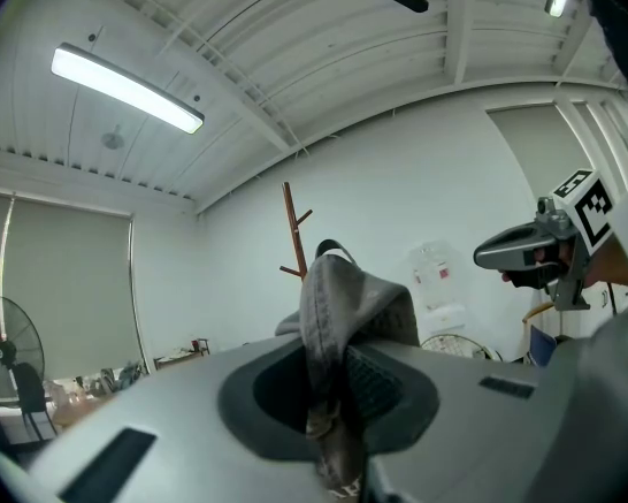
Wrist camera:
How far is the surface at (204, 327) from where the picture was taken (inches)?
87.2in
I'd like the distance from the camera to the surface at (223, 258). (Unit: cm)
231.7cm
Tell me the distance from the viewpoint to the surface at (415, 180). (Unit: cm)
137.4cm
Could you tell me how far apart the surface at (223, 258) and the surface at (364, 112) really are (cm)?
250.0cm
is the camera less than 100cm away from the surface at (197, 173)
Nope
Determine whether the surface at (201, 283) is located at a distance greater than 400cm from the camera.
Nope
